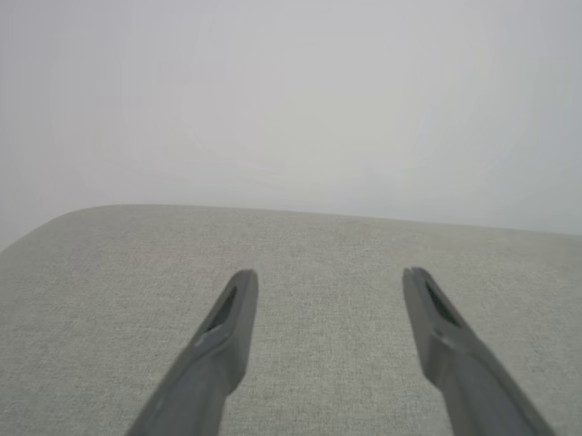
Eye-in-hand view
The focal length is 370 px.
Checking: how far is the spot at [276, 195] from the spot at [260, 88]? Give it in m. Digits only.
0.170
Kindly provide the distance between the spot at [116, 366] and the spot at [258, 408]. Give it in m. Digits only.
0.101
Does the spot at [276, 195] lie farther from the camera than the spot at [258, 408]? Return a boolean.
True
